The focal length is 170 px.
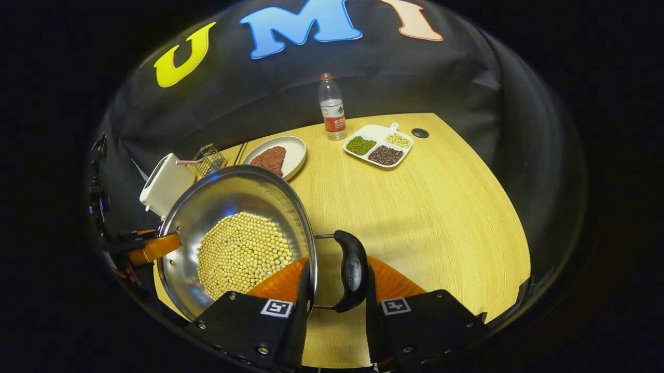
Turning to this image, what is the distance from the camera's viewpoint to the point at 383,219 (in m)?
0.288

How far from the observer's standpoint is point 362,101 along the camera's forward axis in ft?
1.582

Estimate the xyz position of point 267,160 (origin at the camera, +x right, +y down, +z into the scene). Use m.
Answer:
(-0.179, -0.095, 0.427)

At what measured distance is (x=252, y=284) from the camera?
0.528 ft

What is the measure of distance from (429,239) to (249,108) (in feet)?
2.159

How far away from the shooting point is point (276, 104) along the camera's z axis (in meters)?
0.472

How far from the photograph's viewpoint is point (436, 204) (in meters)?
0.278

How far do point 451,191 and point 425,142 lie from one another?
7.44 inches

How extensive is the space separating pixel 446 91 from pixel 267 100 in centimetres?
64.4

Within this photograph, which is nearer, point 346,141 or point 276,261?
point 276,261

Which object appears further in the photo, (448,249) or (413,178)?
(413,178)

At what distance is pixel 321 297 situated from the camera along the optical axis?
214 millimetres

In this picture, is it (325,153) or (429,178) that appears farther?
(325,153)

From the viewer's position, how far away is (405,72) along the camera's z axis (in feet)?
1.215

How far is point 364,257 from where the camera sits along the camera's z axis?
11.9 cm

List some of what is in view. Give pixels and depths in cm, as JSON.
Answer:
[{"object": "divided bean dish", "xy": [378, 145], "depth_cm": 40.2}, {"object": "pot", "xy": [233, 197], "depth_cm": 22.3}]

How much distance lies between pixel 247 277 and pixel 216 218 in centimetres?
12.7

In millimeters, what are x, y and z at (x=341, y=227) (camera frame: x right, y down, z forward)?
(16, 77, 298)
